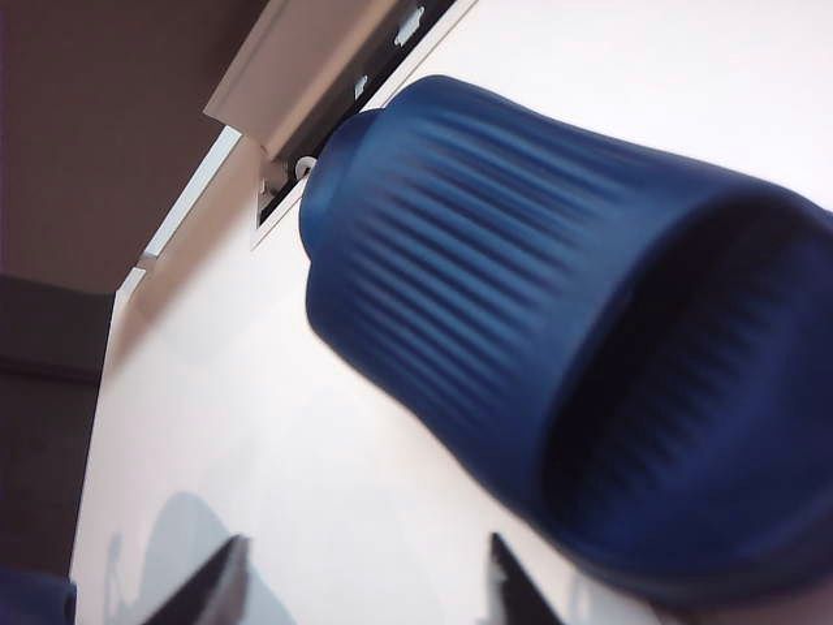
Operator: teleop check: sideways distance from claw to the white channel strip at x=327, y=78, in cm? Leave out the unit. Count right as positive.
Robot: -7.3
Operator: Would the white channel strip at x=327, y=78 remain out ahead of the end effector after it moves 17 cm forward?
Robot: Yes.
